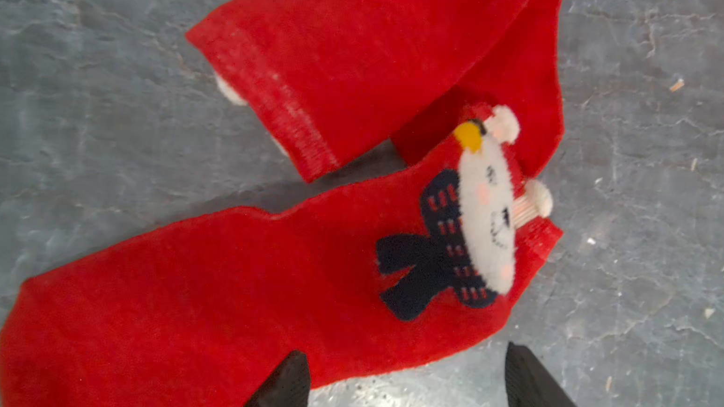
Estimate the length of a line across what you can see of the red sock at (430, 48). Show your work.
Real span ~ 14.8 cm
Edge pixels: (203, 53), (556, 46)
Span in pixels = sqrt((556 - 203)**2 + (53 - 46)**2) = 353 px
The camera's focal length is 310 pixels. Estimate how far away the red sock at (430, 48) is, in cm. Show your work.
Distance = focal length * real span / span in pixels = 310 * 14.8 / 353 = 13.0 cm
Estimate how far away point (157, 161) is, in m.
0.126
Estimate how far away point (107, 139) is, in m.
0.124
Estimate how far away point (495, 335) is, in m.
0.146
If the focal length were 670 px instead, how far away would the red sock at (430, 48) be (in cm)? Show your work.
Distance = focal length * real span / span in pixels = 670 * 14.8 / 353 = 28.1 cm
